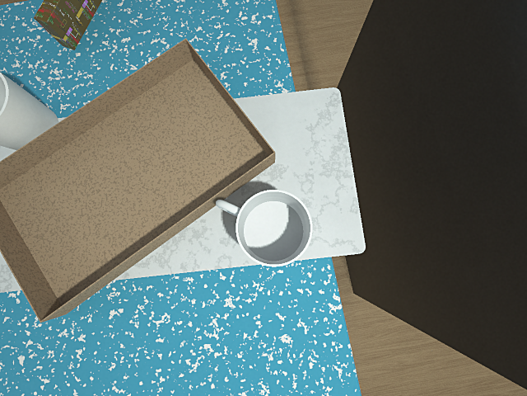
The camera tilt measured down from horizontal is 80°.
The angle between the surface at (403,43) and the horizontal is 90°.
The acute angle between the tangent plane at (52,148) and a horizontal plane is 89°.
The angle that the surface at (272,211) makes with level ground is 0°.
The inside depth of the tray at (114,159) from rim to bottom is 4.5 cm.
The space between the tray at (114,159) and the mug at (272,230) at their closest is 0.5 cm.
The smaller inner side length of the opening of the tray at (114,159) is 21.5 cm.
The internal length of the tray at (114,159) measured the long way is 36.5 cm.
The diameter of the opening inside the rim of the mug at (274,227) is 8.7 cm.
